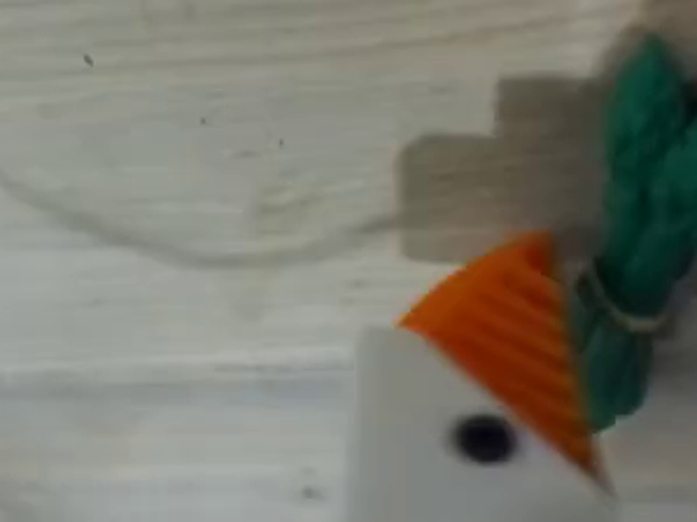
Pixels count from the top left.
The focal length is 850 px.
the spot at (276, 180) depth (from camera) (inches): 8.0
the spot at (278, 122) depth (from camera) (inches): 7.6
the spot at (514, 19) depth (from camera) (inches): 6.5
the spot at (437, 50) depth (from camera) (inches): 6.8
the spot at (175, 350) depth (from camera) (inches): 10.0
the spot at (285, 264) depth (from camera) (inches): 8.7
